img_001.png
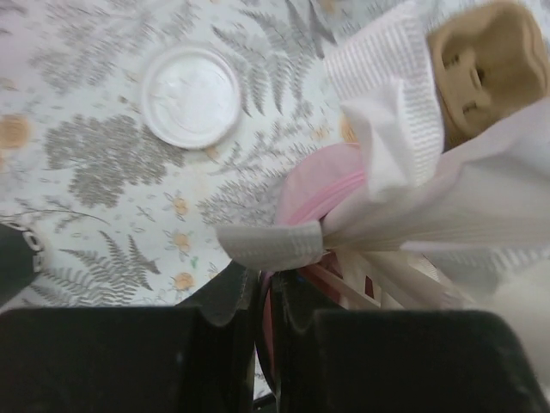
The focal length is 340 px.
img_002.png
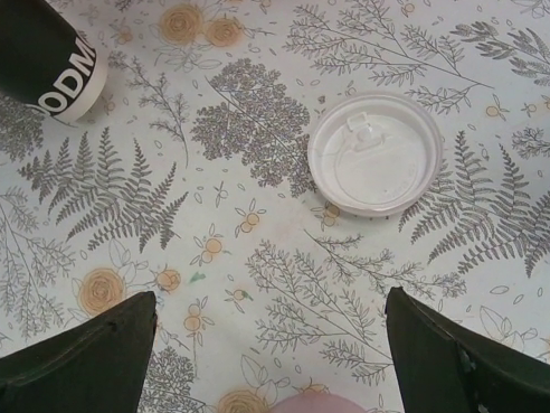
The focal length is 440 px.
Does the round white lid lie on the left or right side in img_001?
Left

